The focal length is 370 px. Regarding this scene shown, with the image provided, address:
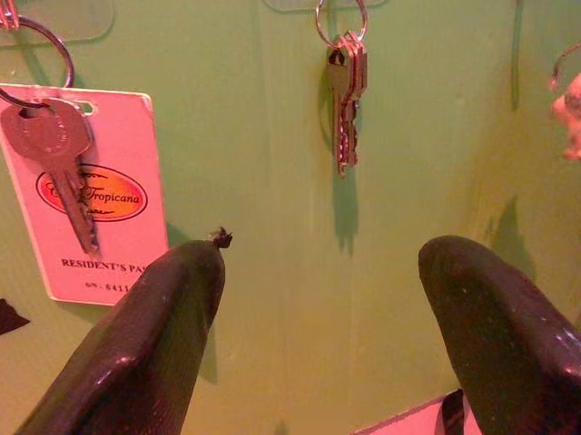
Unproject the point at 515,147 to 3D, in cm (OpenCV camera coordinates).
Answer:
(12.5, -3.9, 20.8)

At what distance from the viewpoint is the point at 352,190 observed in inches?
7.13

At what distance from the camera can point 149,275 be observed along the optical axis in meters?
0.07

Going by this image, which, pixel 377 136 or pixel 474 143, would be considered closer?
pixel 377 136

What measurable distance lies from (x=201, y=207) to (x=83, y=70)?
6.4 centimetres

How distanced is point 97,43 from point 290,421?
0.782ft

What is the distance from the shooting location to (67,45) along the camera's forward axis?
0.12 m

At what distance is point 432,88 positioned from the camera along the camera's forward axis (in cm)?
17.2

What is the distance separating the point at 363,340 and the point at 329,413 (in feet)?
0.22

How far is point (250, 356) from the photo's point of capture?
204 millimetres

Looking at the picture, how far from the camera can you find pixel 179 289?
0.232 feet

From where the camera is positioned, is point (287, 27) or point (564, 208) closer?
point (287, 27)

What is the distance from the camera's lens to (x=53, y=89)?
11.0 centimetres

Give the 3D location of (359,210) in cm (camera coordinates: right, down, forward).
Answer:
(3.4, -0.2, 18.8)

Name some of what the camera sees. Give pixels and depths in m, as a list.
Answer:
- pink tag (85, 190): 0.124 m

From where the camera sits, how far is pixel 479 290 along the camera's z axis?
0.07 meters

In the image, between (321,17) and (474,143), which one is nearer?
(321,17)

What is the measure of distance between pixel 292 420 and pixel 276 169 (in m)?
0.18
